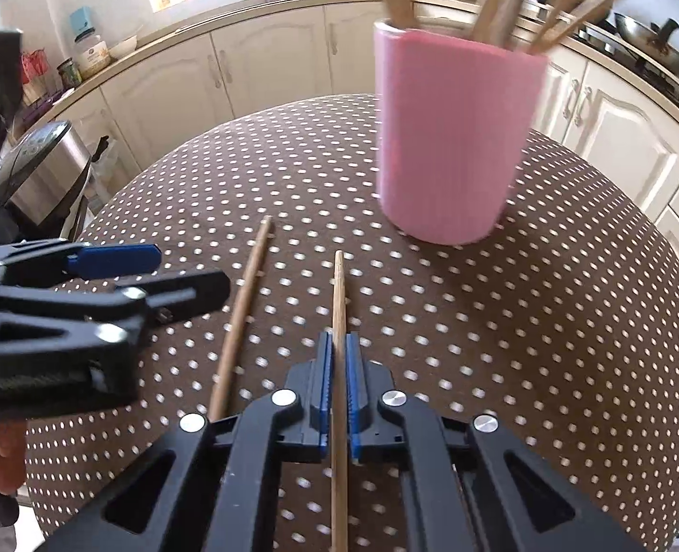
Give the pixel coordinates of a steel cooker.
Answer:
(44, 163)

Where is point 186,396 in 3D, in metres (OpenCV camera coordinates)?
(-0.080, 0.063, 0.131)

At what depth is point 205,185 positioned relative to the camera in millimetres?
206

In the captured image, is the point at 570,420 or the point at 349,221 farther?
the point at 349,221

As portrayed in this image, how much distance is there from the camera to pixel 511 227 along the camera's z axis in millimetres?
169

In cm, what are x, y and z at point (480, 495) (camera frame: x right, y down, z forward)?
(3.4, 5.3, 5.1)

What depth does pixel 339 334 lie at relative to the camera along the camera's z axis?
12.9 centimetres

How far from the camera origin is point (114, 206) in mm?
207

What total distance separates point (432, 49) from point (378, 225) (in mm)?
109

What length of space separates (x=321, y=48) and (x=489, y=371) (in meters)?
1.270

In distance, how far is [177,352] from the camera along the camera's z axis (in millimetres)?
144

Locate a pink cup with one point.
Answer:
(456,139)

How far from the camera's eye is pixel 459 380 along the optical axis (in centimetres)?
12.5

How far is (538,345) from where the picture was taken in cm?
12.7

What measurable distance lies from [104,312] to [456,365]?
0.476ft

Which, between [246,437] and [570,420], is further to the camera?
[570,420]

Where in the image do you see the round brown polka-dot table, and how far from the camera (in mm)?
[552,331], 129 mm

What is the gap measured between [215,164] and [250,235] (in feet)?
0.314

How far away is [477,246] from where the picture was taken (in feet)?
0.542

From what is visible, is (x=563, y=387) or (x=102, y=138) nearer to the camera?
(x=563, y=387)
